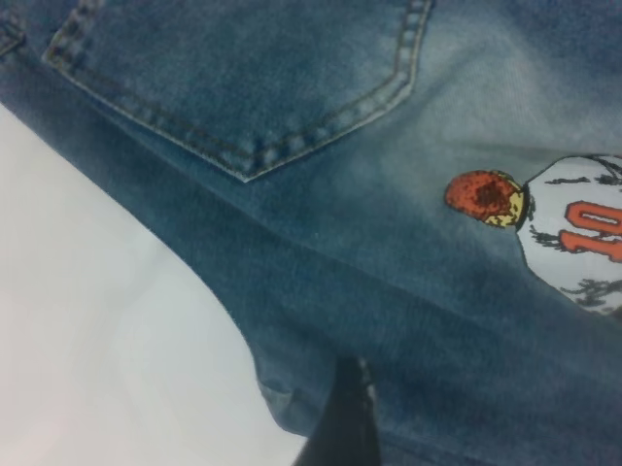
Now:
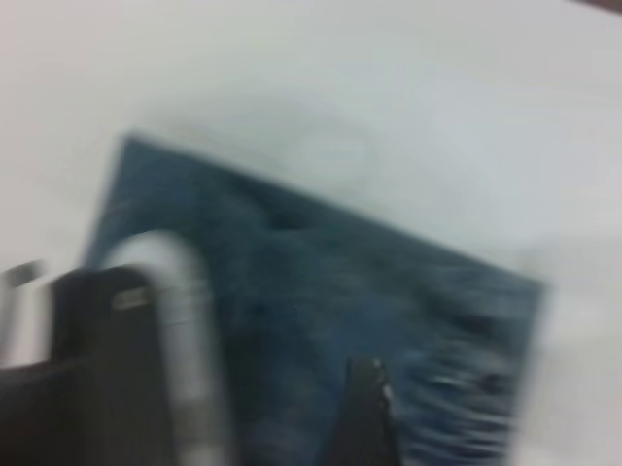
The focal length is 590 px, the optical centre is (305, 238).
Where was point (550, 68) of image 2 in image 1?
out of view
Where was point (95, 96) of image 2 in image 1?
out of view
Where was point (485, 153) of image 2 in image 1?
out of view
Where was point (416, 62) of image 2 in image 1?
out of view
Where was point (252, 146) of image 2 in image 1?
out of view
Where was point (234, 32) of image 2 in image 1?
out of view
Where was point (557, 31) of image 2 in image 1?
out of view
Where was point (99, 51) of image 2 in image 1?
out of view
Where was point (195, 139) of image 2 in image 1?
out of view
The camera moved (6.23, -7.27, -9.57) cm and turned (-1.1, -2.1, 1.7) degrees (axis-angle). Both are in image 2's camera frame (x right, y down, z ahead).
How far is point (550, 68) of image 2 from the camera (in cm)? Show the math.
Same point in image 1: out of view, so can't triangulate
Depth ≈ 31.8 cm
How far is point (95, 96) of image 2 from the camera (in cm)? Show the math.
Same point in image 1: out of view, so can't triangulate
Depth ≈ 39.6 cm
